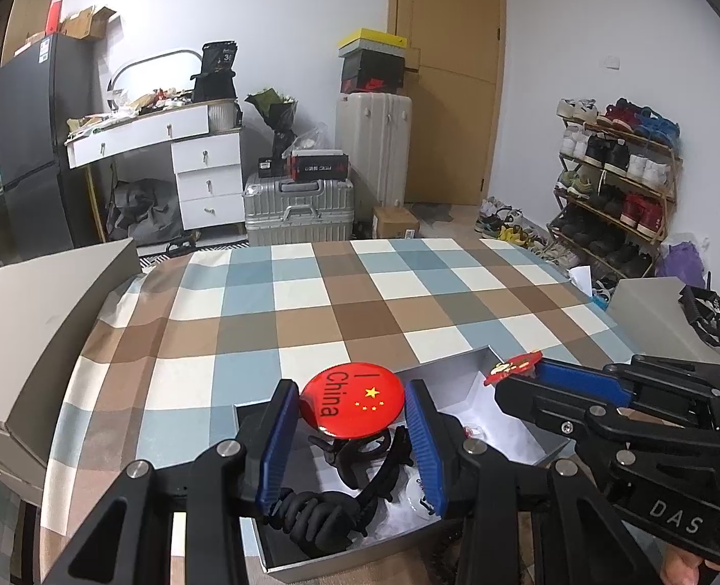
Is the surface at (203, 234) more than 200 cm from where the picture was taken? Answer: no
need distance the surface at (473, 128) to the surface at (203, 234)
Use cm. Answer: 192.7 cm
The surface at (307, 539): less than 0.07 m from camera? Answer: no
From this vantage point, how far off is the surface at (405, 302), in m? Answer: 0.375 m
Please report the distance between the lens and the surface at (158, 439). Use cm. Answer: 18.9 cm
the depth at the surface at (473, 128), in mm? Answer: 1961 mm
